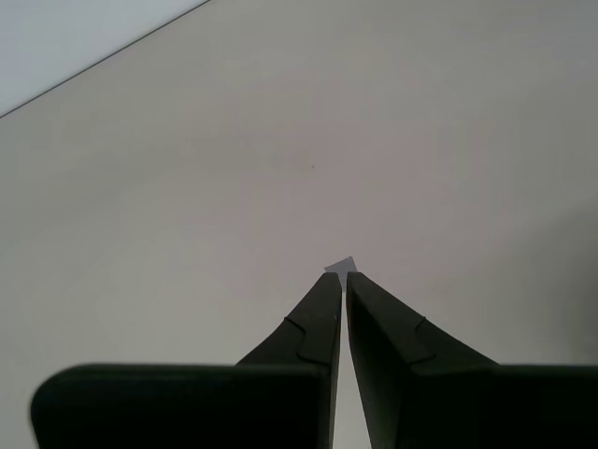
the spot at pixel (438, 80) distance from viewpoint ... 30 centimeters
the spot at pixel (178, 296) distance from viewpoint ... 34 centimeters
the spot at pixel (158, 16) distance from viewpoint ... 38 centimeters
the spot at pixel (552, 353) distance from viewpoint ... 25 centimeters
